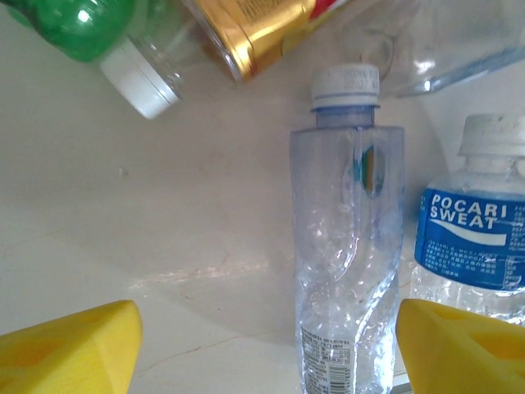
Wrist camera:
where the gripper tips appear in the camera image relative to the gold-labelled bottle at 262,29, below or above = below
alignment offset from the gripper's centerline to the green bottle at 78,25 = 7 cm left; 8 cm up
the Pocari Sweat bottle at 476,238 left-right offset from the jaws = 10 cm right
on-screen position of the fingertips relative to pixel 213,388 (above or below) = above
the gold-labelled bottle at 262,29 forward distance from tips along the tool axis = 7 cm
